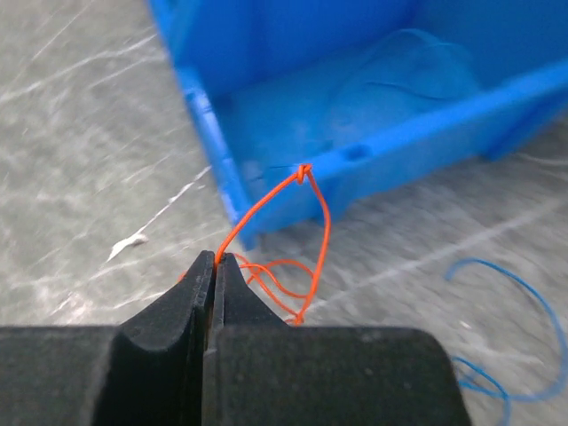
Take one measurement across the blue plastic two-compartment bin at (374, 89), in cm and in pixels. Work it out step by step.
Actual span ≈ 23.0 cm
Edges: (190, 110), (560, 110)
Span in the image = 560 - 190 = 370 px
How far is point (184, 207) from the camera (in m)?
0.30
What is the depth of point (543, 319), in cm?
25.1
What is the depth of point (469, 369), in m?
0.25
